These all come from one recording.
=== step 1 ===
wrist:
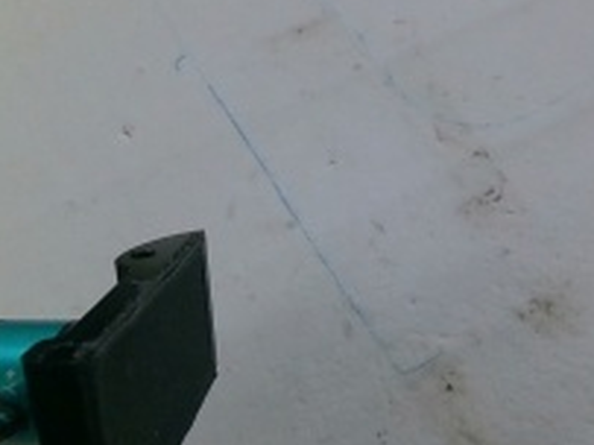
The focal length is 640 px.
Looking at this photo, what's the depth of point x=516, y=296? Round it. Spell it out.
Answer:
Eighteen centimetres
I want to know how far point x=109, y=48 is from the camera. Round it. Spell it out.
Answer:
Twenty-six centimetres
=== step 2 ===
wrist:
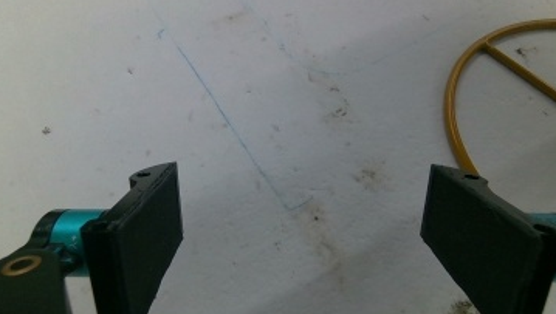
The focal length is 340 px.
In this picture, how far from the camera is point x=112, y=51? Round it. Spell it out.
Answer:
Twenty-two centimetres
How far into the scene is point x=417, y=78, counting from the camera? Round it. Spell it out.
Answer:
Twenty centimetres
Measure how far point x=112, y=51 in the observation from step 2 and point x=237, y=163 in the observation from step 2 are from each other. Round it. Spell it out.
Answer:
Twelve centimetres
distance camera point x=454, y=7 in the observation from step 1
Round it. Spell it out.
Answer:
Twenty-four centimetres
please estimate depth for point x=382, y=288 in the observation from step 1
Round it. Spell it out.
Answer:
Nineteen centimetres
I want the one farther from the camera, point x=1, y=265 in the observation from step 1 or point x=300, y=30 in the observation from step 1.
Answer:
Point x=300, y=30 in the observation from step 1
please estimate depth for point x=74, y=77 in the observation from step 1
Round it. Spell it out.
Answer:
Twenty-six centimetres
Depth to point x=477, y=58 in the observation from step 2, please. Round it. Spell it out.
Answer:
Twenty-one centimetres
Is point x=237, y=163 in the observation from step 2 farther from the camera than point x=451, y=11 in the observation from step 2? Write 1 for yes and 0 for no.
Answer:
0
